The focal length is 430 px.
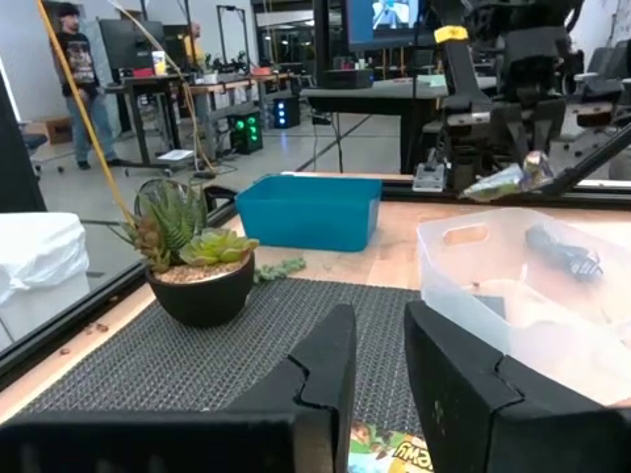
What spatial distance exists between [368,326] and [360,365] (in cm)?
5.5

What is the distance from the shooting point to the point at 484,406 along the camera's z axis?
0.06 metres

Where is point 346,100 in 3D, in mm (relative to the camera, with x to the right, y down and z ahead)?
(92, -398, 1245)

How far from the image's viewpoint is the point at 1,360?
1.181 ft

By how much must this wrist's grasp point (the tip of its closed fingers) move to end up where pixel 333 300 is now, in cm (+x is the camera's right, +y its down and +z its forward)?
(0.4, 4.7, 33.8)

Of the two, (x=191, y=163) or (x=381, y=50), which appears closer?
(x=381, y=50)

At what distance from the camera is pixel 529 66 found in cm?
42.7

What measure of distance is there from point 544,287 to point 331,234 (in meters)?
0.25

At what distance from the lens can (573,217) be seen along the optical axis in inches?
24.46

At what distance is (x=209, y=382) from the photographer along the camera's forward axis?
1.117 ft

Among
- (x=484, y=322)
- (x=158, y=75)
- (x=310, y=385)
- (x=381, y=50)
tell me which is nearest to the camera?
(x=310, y=385)

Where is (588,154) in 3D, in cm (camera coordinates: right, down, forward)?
(42.5, -12.8, 63.9)

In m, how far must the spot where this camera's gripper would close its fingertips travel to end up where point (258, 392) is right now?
0.05

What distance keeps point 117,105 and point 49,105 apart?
3.423 feet

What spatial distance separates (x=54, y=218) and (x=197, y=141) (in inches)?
110.18

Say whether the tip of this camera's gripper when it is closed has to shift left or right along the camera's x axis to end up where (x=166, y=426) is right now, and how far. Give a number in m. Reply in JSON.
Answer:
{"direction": "left", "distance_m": 0.028}

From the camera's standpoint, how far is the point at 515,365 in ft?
0.22

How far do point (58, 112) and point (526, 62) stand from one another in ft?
18.04

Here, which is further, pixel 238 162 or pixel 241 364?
pixel 238 162

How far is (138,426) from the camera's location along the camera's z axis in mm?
35

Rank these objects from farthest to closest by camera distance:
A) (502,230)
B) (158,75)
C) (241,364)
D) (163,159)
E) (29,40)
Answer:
(29,40), (163,159), (158,75), (502,230), (241,364)

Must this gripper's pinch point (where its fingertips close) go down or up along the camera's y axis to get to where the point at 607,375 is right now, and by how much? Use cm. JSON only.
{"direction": "down", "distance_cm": 7.4}

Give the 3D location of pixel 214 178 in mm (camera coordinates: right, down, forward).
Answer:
(-863, -505, 3727)

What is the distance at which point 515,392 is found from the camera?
6.0 centimetres

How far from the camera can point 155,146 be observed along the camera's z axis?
436.6cm

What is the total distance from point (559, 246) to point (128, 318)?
1.438 ft
